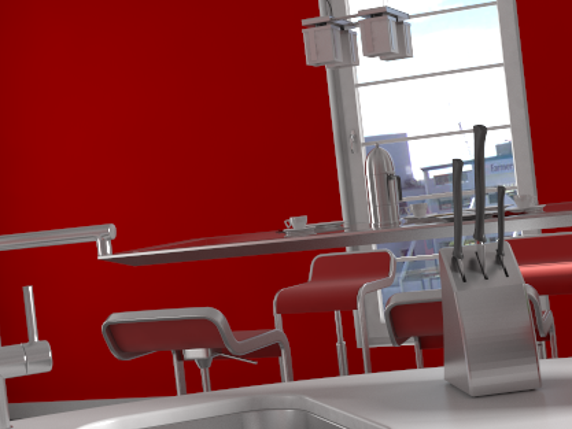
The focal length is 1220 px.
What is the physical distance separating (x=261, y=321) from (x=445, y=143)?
1360 millimetres

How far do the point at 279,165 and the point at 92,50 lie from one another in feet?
4.23

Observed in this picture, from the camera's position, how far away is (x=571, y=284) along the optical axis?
465 cm

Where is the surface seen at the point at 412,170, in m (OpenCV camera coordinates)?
(0.65, -0.23, 6.31)

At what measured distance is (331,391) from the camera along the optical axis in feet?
5.38

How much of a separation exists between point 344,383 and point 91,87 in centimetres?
533

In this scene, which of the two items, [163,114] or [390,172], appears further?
[163,114]

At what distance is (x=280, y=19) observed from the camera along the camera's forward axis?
6.39m

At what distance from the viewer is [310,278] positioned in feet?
17.7

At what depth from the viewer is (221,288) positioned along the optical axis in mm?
6595

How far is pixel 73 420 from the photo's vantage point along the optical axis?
5.35 ft

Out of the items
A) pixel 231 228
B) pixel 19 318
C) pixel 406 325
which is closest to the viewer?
pixel 406 325

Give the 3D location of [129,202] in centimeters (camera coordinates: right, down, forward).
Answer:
(-87, -7, 676)

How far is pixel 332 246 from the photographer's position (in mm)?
3984

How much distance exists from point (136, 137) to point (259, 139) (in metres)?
0.74

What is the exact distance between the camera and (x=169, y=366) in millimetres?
6732

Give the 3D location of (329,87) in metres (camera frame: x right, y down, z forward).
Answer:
(0.23, -0.66, 6.34)

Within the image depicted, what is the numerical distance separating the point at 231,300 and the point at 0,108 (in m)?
1.80

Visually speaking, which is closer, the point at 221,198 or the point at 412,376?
the point at 412,376

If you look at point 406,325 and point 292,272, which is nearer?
point 406,325

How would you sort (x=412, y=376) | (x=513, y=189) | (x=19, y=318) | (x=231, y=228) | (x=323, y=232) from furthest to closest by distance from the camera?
1. (x=19, y=318)
2. (x=231, y=228)
3. (x=513, y=189)
4. (x=323, y=232)
5. (x=412, y=376)

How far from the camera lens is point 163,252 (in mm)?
4122

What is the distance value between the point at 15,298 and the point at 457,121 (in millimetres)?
2763
